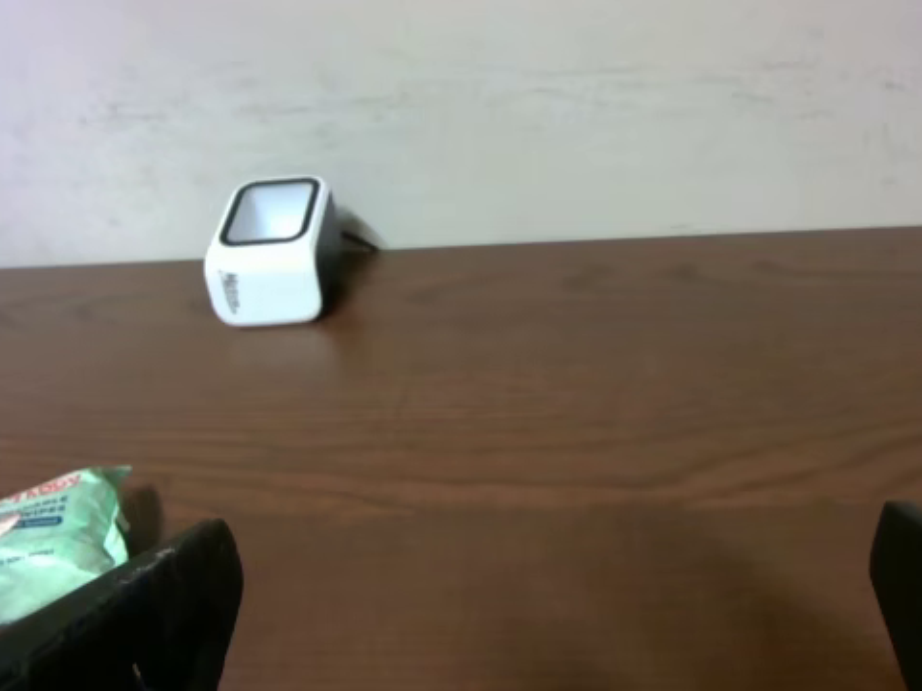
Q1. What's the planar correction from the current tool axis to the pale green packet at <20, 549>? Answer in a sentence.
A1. Move the gripper 23 cm to the left and 13 cm down.

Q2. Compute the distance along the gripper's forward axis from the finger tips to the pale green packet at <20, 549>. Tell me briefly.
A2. About 14 cm along the axis.

